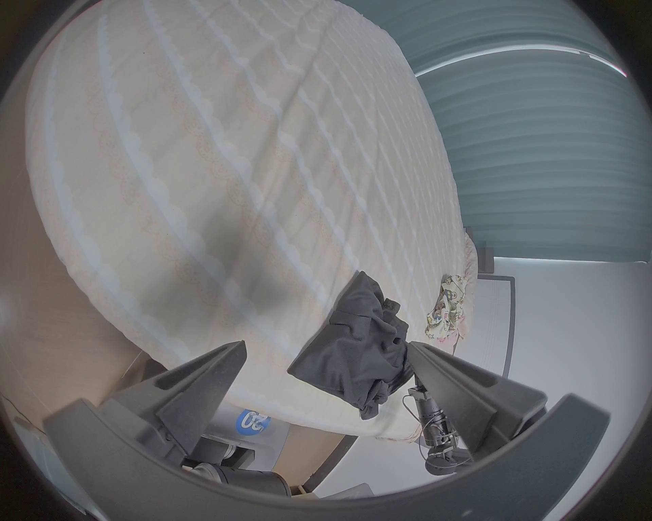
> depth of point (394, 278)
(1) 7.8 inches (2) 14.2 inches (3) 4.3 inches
2
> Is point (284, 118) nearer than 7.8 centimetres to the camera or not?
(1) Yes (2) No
2
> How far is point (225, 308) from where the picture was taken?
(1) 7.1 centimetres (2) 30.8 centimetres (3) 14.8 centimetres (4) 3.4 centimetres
3
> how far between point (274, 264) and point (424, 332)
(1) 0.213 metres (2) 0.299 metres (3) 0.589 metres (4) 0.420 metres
3
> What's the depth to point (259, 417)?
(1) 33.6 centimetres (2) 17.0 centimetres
2
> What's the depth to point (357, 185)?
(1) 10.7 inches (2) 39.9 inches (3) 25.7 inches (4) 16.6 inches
1
